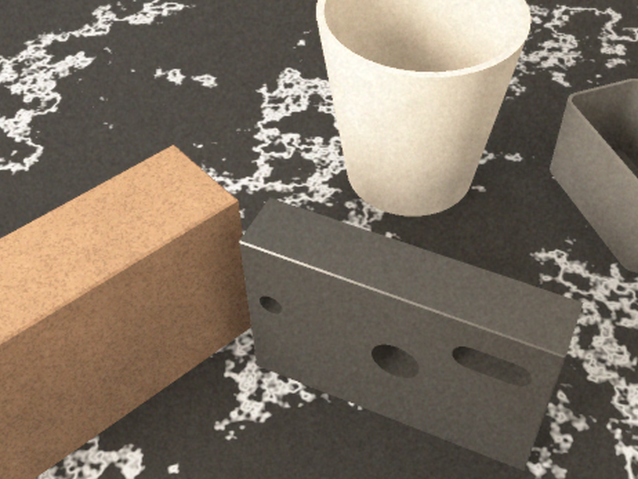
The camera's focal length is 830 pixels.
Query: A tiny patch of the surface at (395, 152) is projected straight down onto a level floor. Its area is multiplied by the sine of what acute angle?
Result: 8 deg
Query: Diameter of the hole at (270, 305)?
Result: 0.009 meters
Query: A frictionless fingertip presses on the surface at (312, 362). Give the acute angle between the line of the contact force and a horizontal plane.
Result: 0 deg
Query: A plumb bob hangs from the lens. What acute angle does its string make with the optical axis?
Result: 41 deg
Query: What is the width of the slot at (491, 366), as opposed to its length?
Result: 0.011 meters
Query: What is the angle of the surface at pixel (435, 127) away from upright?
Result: 8 deg
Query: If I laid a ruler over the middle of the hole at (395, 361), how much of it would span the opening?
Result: 0.017 meters
